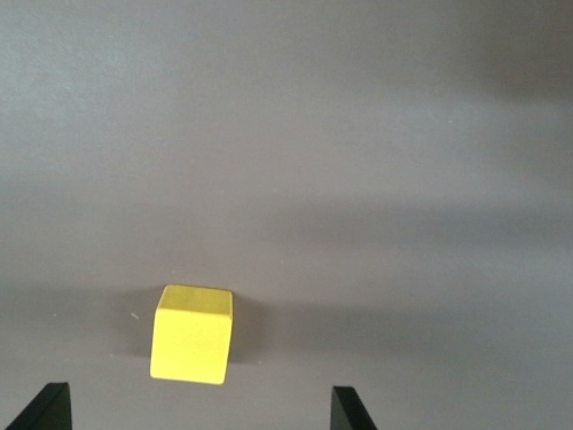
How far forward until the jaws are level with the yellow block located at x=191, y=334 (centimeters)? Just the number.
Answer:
12.0
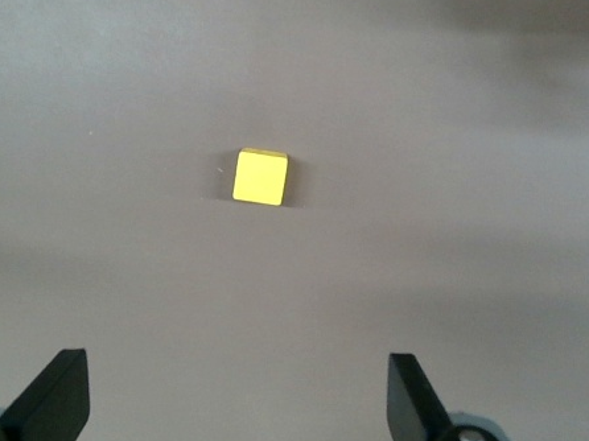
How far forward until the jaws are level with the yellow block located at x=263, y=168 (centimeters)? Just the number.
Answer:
35.8
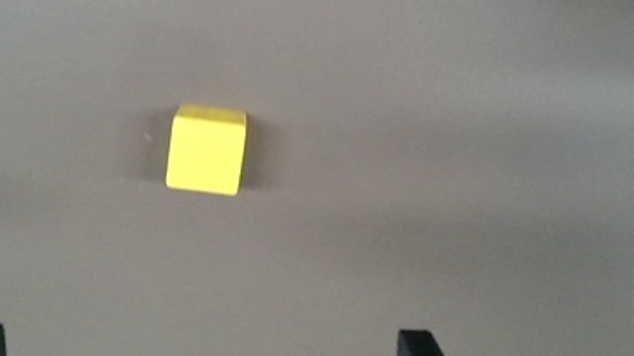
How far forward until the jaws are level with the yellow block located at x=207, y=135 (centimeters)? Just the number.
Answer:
28.5
